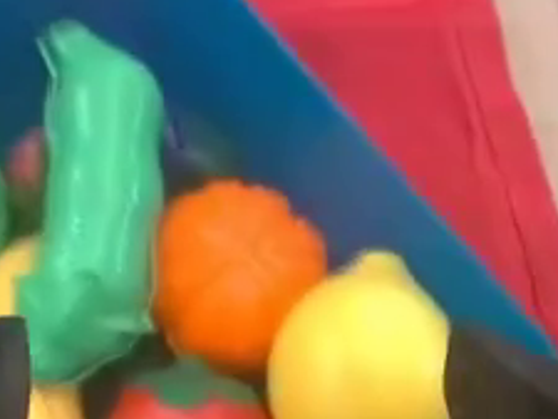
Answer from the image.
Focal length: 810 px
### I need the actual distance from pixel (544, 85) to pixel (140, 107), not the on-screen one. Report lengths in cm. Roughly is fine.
Around 16 cm

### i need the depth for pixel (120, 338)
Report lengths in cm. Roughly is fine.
Around 19 cm

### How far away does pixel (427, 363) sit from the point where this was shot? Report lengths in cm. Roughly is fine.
Around 18 cm

